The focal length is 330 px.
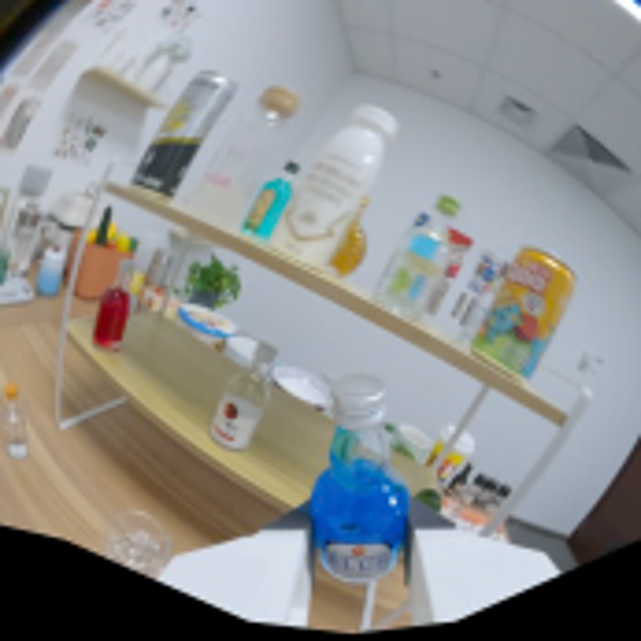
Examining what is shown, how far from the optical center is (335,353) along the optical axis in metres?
2.132

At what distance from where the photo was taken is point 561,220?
1703 mm

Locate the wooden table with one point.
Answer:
(12, 483)

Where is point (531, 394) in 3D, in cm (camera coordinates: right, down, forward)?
(14.1, 4.8, 18.0)

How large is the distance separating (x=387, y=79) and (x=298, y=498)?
2.622m

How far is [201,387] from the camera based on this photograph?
1.126 ft

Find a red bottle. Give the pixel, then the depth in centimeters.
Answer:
(109, 316), 28.8 centimeters

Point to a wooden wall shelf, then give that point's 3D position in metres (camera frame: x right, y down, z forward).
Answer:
(335, 298), at (0.009, -0.015, 0.212)

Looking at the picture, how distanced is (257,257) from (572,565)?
3.229 meters

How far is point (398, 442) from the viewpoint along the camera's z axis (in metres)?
0.646

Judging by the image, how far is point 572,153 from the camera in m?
1.425

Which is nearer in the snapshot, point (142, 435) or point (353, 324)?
point (142, 435)

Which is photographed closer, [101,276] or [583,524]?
[101,276]

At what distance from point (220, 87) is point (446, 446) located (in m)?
0.509

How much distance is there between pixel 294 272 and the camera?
216 millimetres

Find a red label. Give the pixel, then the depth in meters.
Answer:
[238, 405], 0.252 meters

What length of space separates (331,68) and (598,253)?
2283 mm

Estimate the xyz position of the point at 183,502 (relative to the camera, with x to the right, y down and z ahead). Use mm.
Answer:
(-185, 230, 345)

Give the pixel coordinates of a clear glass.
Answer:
[138, 539]

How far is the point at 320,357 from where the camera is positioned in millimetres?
2158

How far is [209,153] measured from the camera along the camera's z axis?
4.410ft

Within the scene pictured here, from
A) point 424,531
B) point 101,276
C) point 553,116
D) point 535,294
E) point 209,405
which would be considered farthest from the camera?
point 553,116
